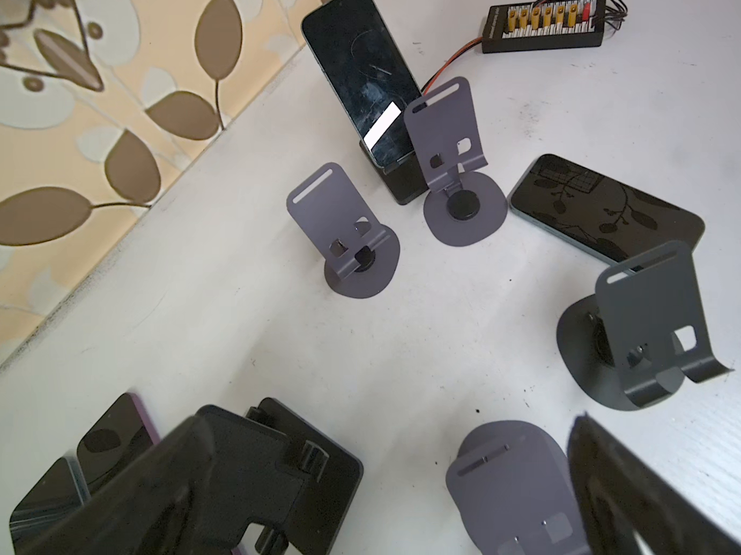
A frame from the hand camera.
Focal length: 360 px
Question: how far forward along the gripper's pointing direction is the grey stand seen at (506, 474) relative to the finger tips
In inches, please. Just the number.
Answer: 2

Question: left or right to line up w/ the grey stand seen at (506, 474)?
Answer: right

Question: Seen from my wrist camera, is the grey stand seen at (506, 474) above or below my line, and how far in inches? Just the number. Use signs: + is down.
Answer: +4

